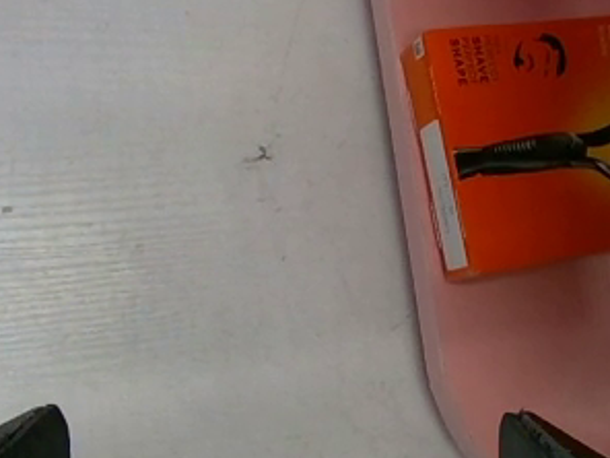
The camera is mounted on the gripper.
Estimate the camera's range to the spot at 207,401. Answer in centimetres. Leave out the unit.
Answer:
33.3
distance camera the spot at 407,190
Answer in centimetres. Leave out the unit.
Answer:
35.5
Tell me how far into the scene the spot at 46,176 sits, measured from the camera. Answer in centimetres. Leave out the unit.
Answer:
32.8
Estimate depth: the spot at 273,353. Answer in centimetres. Leave out the unit.
Answer:
34.6
